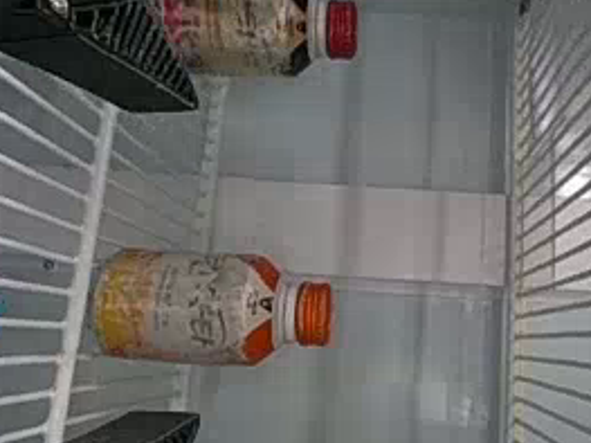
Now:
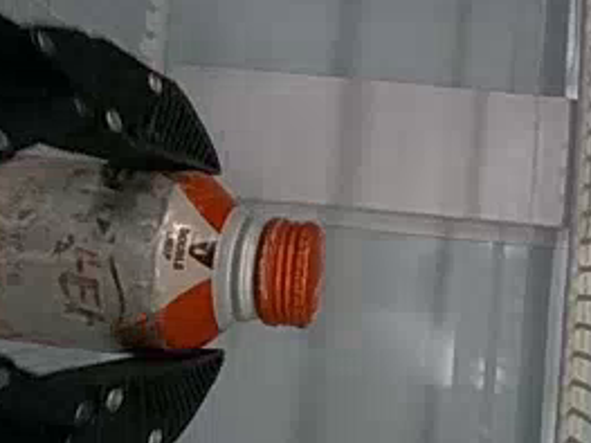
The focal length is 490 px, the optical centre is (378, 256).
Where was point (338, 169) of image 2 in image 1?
[341, 249]
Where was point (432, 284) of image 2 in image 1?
[412, 330]
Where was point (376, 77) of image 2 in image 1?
[368, 183]
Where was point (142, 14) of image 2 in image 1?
[203, 146]
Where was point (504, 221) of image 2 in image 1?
[462, 283]
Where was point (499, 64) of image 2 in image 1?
[455, 171]
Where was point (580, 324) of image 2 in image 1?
[518, 356]
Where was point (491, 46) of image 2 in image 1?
[448, 158]
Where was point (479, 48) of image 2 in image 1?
[440, 160]
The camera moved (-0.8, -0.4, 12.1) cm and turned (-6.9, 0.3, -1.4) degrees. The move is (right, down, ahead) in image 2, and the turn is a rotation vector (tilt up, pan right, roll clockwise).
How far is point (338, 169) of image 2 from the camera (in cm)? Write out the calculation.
Match in image 1: (341, 249)
Lens distortion: small
Corrected for the turn = (341, 249) rotated by (6.9, -0.3, 1.4) degrees = (339, 189)
Parallax in y = 189 - 169 = 20 px
Pixels from centre = 189 - 256 = -67 px
Depth = (focal length * move down - pixels from centre * move ahead) / parallax = (490 * (-0.4) - (-67) * 12.1) / 20 = (-196 - (-810.7)) / 20 = 614.7 / 20 = 30.7 cm
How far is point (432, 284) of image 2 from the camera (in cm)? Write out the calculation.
Match in image 1: (412, 330)
Lens distortion: small
Corrected for the turn = (412, 330) rotated by (6.9, -0.3, 1.4) degrees = (408, 271)
Parallax in x = 408 - 432 = -24 px
Pixels from centre = 408 - 378 = 30 px
Depth = (focal length * move right - pixels from centre * move ahead) / parallax = (490 * (-0.8) - 30 * 12.1) / (-24) = (-392 - 363) / (-24) = -755 / (-24) = 31.5 cm
